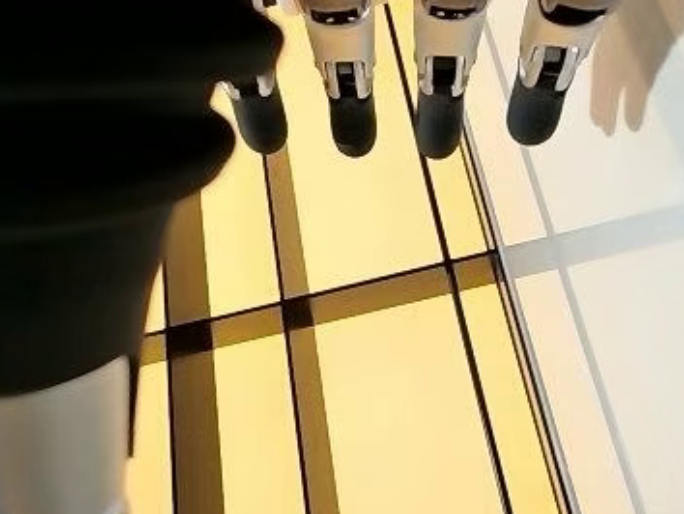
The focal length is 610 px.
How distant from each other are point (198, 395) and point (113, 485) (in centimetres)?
74.3

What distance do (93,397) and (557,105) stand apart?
0.117m

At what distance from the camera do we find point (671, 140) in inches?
5.66

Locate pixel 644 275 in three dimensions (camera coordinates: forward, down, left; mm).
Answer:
(183, 6, -92)

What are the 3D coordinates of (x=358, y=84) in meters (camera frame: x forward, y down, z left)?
(0.154, -0.042, -0.004)

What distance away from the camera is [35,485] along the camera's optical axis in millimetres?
70

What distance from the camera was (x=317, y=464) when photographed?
72.5 cm

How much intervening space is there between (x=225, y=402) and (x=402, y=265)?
29.0 cm

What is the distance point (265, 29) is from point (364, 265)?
2.429 ft

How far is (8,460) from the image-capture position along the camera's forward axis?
0.067m

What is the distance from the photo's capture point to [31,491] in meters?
0.070

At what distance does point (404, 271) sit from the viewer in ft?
2.589

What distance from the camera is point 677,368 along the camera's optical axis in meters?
0.172

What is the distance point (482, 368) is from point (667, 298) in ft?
1.885

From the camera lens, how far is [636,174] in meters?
0.172

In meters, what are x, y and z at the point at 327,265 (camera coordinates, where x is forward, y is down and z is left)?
(0.815, 0.012, 0.019)

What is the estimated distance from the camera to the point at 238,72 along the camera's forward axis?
0.063 m

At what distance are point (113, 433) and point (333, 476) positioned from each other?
688 mm
